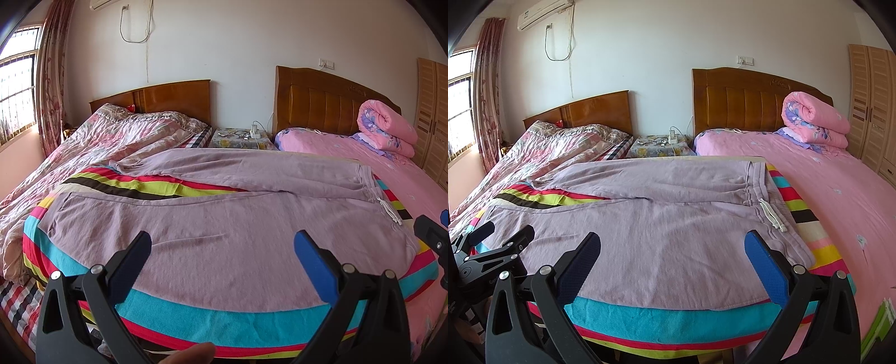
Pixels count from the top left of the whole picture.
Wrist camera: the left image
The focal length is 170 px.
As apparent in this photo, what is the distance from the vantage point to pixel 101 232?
27.7 cm

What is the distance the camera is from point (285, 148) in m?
1.217

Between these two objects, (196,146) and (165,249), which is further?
(196,146)

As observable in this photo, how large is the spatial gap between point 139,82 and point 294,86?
153.3 centimetres

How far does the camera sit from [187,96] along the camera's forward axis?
1.466m

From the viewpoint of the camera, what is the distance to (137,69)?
4.413ft

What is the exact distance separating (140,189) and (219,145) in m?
0.992

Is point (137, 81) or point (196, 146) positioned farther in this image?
point (137, 81)

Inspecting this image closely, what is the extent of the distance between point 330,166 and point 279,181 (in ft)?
0.860

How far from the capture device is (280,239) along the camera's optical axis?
0.286 meters

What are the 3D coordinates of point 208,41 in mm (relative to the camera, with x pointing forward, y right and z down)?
(1198, -133, -1330)

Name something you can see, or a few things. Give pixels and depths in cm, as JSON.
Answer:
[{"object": "striped blanket", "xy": [213, 314], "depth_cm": 18.2}, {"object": "lilac pants", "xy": [213, 224], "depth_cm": 32.1}]

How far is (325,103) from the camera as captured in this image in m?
1.273

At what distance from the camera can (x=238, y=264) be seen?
249mm

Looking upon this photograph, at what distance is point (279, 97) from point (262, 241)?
144.4 cm

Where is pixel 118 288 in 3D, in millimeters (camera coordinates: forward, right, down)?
(62, -52, 52)

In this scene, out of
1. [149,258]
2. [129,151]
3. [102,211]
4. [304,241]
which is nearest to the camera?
[304,241]

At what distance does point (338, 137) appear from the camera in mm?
1232
